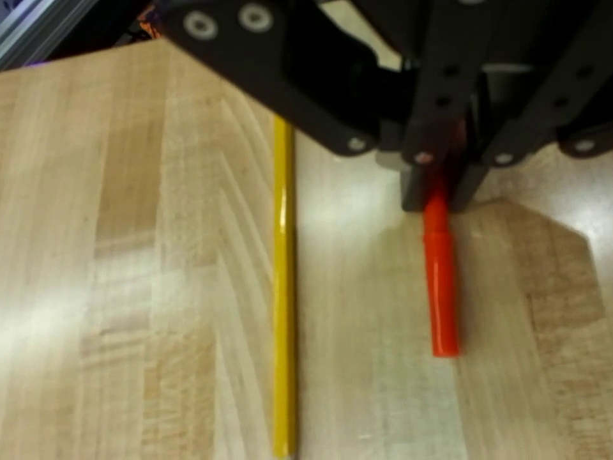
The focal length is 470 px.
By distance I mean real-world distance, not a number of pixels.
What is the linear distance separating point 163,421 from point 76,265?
0.068 metres

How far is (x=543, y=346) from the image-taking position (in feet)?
0.424

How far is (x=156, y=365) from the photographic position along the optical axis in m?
0.158

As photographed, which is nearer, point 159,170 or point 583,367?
point 583,367

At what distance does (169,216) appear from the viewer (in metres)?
0.177

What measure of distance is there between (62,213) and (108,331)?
0.054m

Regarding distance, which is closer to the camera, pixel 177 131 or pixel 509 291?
pixel 509 291

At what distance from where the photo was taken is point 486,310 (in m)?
0.137

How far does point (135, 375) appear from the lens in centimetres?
15.9

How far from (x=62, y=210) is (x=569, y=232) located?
0.601 ft

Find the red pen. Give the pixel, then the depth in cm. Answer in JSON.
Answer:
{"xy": [441, 293], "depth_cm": 13.4}

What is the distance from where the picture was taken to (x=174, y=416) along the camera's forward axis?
15.0 cm

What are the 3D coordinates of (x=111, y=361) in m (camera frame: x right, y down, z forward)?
(-0.065, 0.044, 0.163)

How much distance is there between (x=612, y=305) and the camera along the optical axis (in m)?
0.128

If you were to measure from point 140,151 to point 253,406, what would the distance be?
0.109m

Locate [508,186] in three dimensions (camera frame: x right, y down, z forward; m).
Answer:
(0.066, -0.014, 0.148)

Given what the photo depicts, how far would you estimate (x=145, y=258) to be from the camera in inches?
6.83
